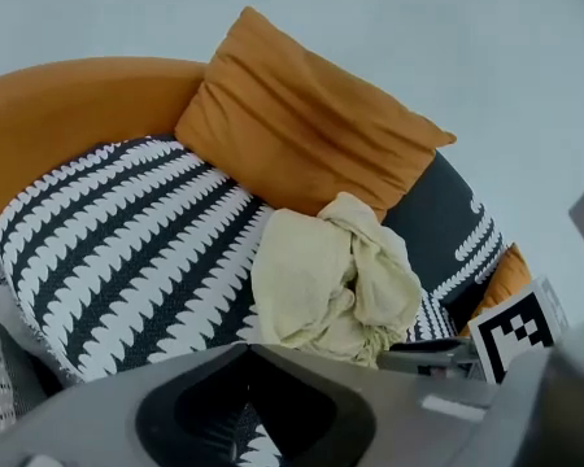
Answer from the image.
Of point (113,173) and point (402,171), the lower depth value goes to point (113,173).
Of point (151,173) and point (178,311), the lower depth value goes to point (178,311).
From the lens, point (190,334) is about 19.5 centimetres away.
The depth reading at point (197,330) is 20.4 centimetres.
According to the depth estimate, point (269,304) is 22.1 centimetres from the camera.
